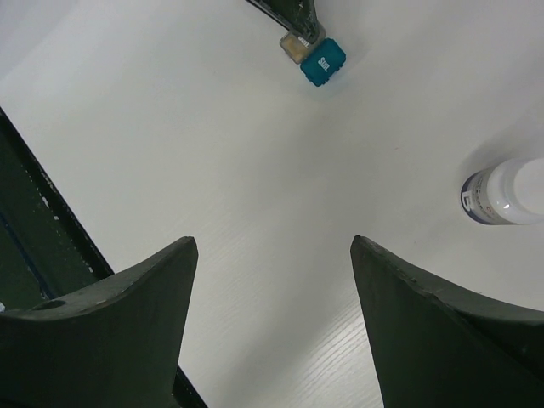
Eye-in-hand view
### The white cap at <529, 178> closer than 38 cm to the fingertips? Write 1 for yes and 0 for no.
1

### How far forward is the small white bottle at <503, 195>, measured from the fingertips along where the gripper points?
approximately 7.3 cm

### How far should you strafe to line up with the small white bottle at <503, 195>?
right: 16.4 cm

